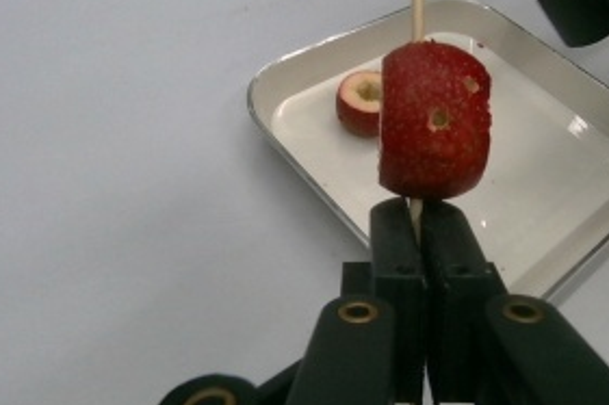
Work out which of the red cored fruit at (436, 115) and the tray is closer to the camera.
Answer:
the red cored fruit
